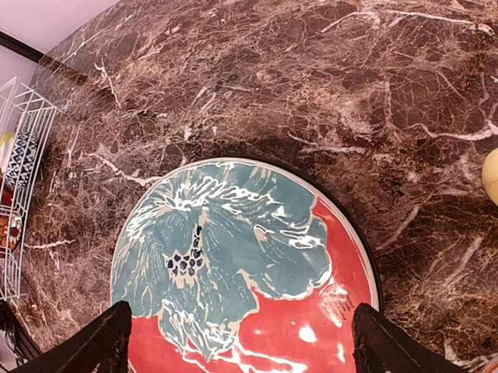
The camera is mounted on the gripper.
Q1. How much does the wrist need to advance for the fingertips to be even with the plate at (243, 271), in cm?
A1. 7.2 centimetres

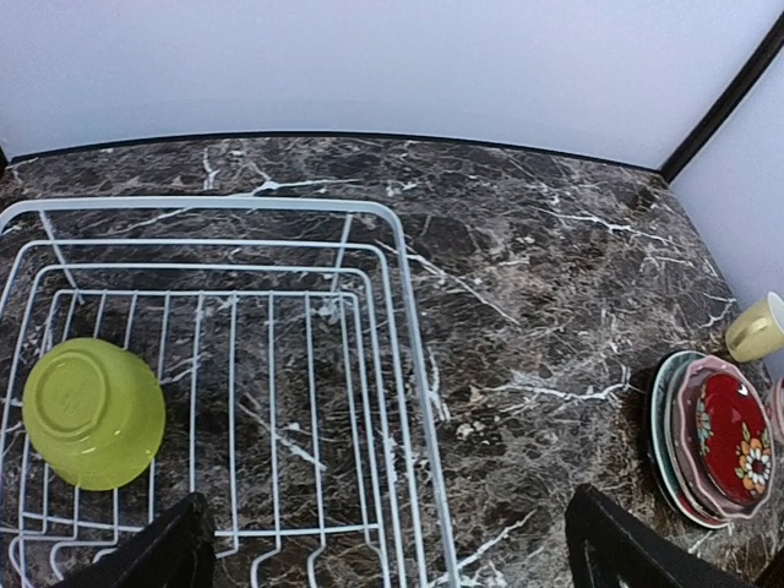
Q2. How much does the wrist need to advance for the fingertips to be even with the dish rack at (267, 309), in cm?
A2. 26.1 centimetres

